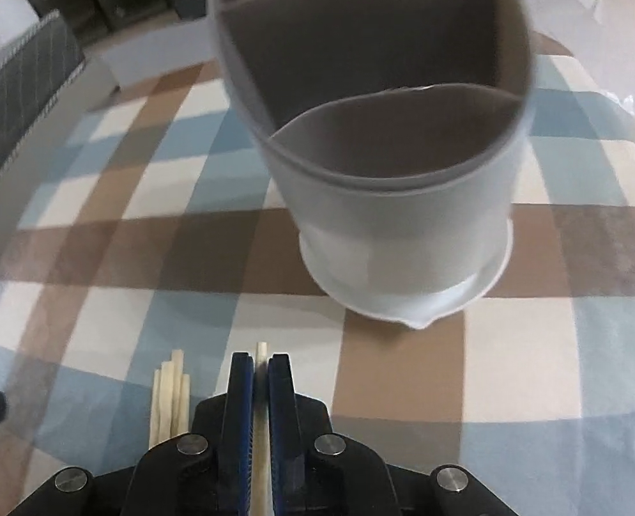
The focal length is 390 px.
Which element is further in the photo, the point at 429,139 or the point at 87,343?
the point at 87,343

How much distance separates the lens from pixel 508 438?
5.90 inches

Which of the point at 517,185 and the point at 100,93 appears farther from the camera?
the point at 100,93

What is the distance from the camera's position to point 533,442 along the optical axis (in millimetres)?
145

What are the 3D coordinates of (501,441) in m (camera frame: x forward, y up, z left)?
(0.150, -0.080, -0.086)

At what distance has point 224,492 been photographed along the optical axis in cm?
6.0

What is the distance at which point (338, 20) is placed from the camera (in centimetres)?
12.5

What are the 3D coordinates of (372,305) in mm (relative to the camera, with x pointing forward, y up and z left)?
(178, -22, -25)

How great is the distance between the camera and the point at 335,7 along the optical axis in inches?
4.77

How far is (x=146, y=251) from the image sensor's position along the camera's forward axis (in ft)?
0.850

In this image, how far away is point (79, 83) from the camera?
842mm

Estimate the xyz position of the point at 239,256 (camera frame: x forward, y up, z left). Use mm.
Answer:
(238, 1, 47)

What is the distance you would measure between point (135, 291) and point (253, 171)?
0.393 feet

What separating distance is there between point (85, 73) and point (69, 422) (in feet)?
3.356

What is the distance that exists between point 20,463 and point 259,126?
10.26 inches

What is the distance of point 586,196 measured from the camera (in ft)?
0.680

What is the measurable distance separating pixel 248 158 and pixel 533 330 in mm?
226

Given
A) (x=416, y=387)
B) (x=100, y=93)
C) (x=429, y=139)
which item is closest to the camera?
(x=429, y=139)

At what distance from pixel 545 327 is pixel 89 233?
329 mm

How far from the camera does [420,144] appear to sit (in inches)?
4.83

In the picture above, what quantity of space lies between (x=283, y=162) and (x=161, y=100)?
1.130ft

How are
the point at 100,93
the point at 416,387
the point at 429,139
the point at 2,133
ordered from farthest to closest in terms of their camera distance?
the point at 100,93, the point at 2,133, the point at 416,387, the point at 429,139

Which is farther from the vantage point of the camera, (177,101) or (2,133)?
(2,133)
